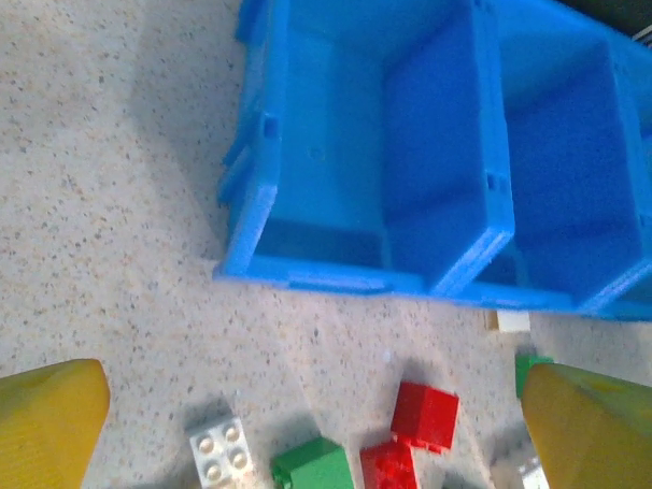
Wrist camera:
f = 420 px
**To bring the small white brick seen at (217, 443) and the gripper together by moving only the small white brick seen at (217, 443), which way should it go in the camera view: right or left? Format: JSON**
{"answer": "right"}

**If a vertical line is drawn on the image halfway between the green lego seen at (315, 464) and the small white brick seen at (217, 443), is the small white brick seen at (217, 443) to its right or left? Format: JSON**
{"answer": "left"}

